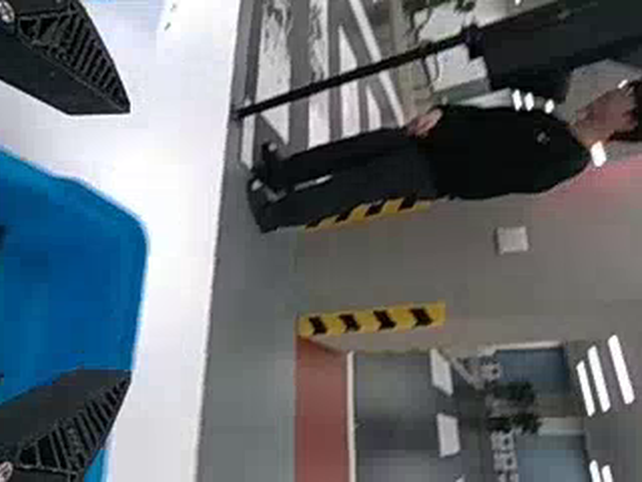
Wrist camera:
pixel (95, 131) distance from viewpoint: 0.4m
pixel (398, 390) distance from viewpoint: 4.4m
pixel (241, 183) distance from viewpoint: 2.1m
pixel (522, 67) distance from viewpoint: 1.8m
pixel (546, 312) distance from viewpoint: 2.0m
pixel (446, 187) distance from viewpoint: 1.8m
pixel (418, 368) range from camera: 5.4m
